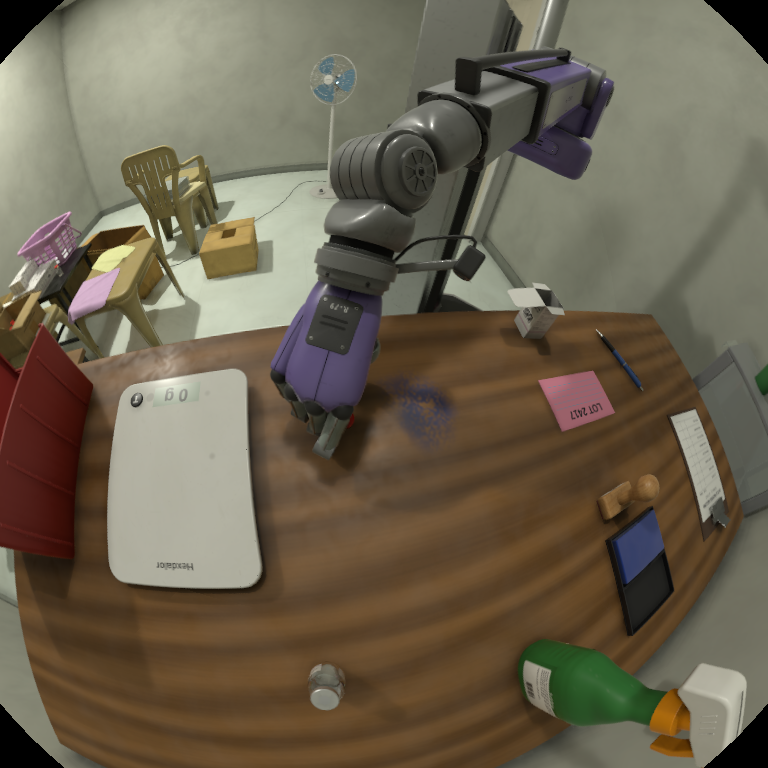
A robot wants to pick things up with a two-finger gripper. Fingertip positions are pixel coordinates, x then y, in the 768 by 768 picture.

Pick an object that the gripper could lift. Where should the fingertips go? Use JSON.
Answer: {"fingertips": [[295, 676], [358, 685]]}

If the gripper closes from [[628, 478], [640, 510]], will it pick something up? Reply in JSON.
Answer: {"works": true}

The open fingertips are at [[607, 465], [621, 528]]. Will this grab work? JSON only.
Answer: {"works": false, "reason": "misses"}

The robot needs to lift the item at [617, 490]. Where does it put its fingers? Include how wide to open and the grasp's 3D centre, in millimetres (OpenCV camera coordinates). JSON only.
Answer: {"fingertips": [[630, 472], [643, 511]], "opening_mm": 52, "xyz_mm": [292, 125, 244]}

